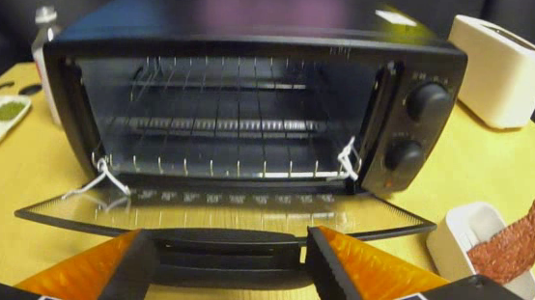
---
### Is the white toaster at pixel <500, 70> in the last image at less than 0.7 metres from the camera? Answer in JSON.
{"estimate": true}

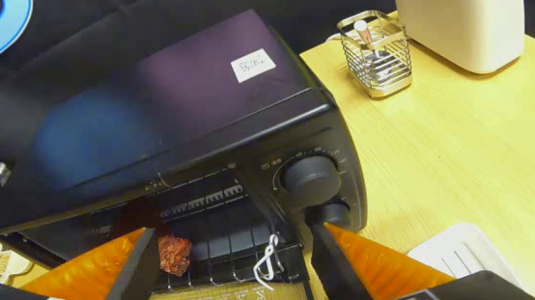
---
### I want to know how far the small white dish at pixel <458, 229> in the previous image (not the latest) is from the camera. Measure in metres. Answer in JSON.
{"estimate_m": 0.261}

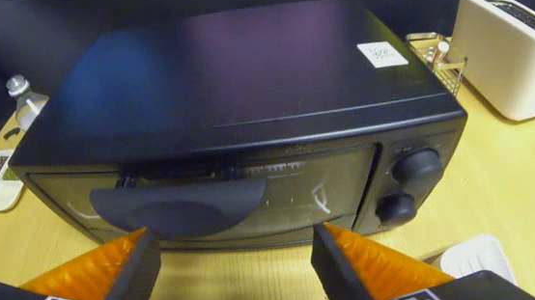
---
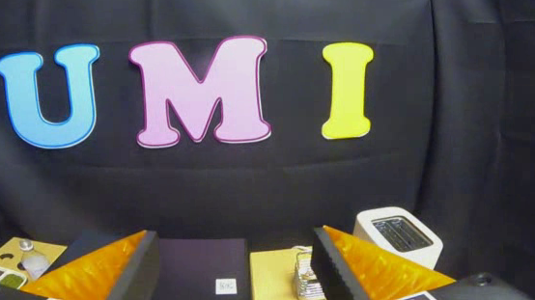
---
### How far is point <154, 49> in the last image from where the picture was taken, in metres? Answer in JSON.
{"estimate_m": 0.720}

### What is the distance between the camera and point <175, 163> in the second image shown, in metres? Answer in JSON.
{"estimate_m": 0.168}

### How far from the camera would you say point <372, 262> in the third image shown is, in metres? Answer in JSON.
{"estimate_m": 0.114}

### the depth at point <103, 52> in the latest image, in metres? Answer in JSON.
{"estimate_m": 0.697}

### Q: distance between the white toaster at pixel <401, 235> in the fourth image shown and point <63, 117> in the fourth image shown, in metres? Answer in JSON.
{"estimate_m": 0.853}

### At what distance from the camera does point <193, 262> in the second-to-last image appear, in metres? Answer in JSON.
{"estimate_m": 0.290}

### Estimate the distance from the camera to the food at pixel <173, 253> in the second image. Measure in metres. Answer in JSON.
{"estimate_m": 0.267}

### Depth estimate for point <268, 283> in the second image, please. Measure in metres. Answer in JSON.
{"estimate_m": 0.279}

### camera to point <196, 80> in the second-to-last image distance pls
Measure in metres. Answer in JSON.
{"estimate_m": 0.204}

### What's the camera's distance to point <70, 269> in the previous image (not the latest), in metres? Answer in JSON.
{"estimate_m": 0.096}

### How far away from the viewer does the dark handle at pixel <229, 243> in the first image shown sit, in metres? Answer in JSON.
{"estimate_m": 0.155}

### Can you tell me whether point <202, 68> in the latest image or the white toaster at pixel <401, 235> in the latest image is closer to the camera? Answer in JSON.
{"estimate": "white toaster at pixel <401, 235> in the latest image"}

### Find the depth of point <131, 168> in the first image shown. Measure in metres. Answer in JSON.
{"estimate_m": 0.305}

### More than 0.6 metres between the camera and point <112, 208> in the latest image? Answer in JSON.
{"estimate": true}

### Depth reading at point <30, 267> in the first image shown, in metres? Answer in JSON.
{"estimate_m": 0.222}

